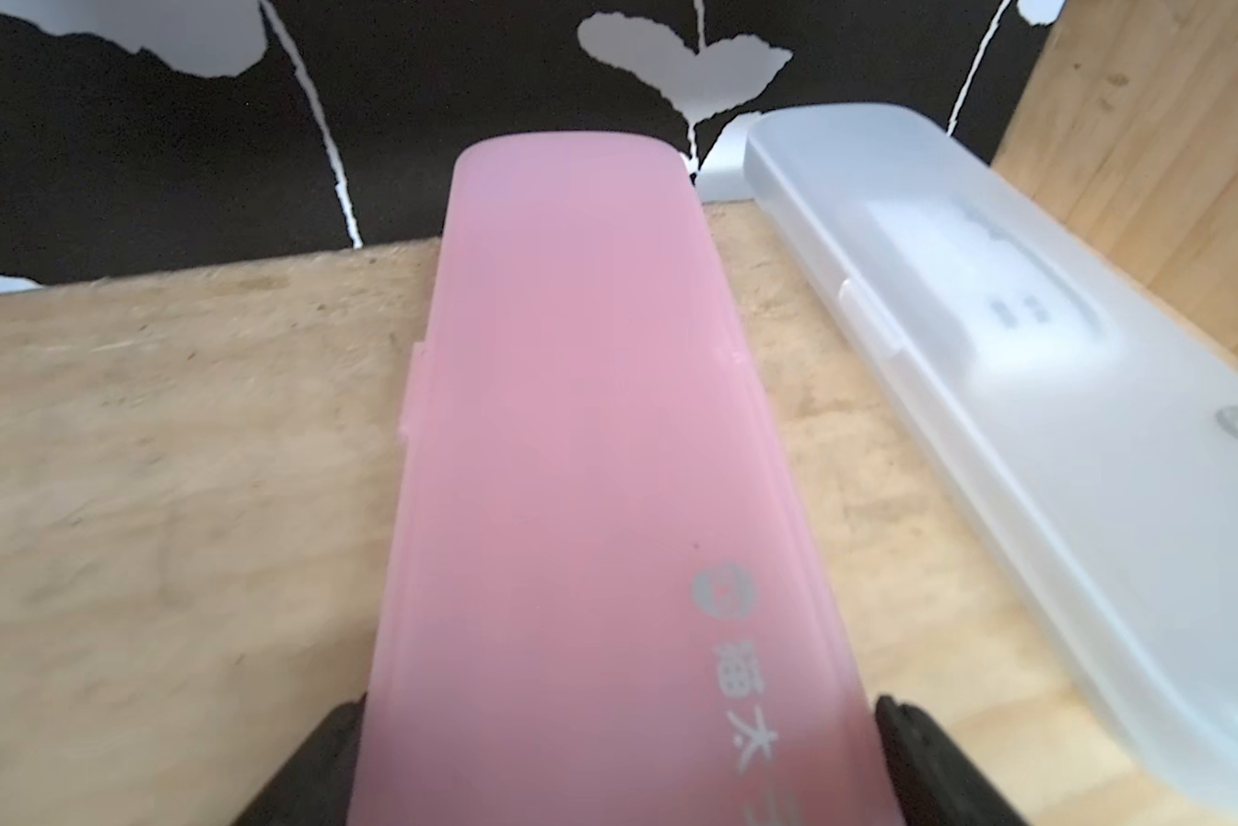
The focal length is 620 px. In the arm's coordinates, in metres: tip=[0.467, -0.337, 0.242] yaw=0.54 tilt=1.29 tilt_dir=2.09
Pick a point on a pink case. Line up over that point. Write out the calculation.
Pink case: pixel (589, 419)
Where the gripper would land: (638, 757)
Gap right in the image ≈ -0.011 m
Gap up in the image ≈ 0.051 m
Image right, in the arm's axes = (cos(yaw), sin(yaw)) = (cos(0.54), sin(0.54)) = (0.858, 0.514)
Image up, in the arm's axes = (-sin(yaw), cos(yaw)) = (-0.514, 0.858)
Move = gap right × image right + gap up × image up = -0.011 × (0.858, 0.514) + 0.051 × (-0.514, 0.858) = (-0.036, 0.038) m
Target = tip + move = (0.467, -0.337) + (-0.036, 0.038) = (0.431, -0.299) m
Length of the move = √((-0.036)² + 0.038²) = 0.052 m
Lined up before moving (within 0.02 m)? 0.052 ≥ 0.02, so no
